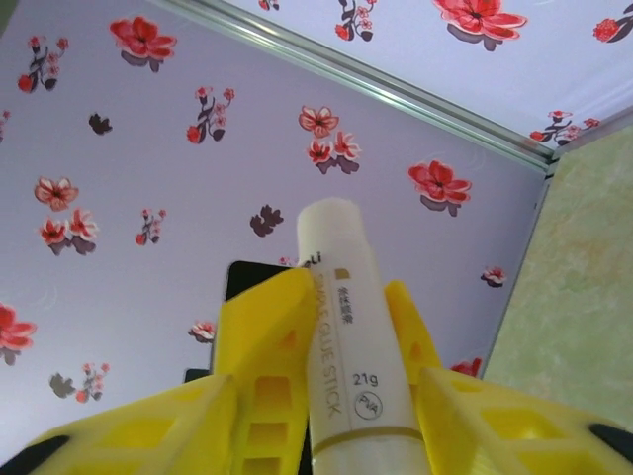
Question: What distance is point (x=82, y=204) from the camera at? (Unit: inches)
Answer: 25 in.

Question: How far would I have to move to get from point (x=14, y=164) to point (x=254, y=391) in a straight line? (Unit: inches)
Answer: Just about 29 in.

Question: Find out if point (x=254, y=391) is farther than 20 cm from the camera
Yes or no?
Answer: no

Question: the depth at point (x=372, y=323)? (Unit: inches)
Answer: It's about 4 in away.

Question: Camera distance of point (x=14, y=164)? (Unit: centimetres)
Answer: Roughly 63 cm.

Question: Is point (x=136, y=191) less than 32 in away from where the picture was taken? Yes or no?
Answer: yes

